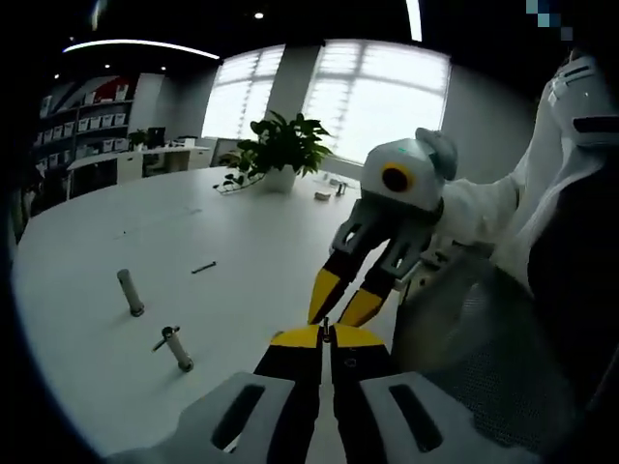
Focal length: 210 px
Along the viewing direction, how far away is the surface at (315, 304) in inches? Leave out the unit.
6.4
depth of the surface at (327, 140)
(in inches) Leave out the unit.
95.6
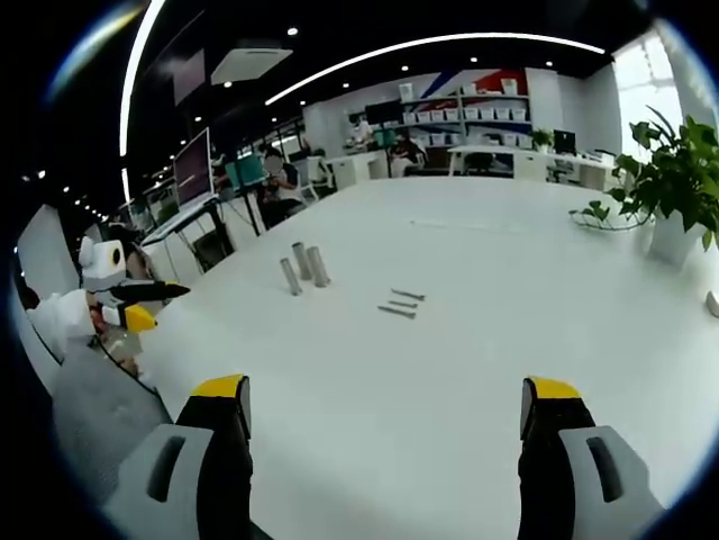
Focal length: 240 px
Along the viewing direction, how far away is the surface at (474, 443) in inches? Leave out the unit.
5.7
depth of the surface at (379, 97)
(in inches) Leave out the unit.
177.0
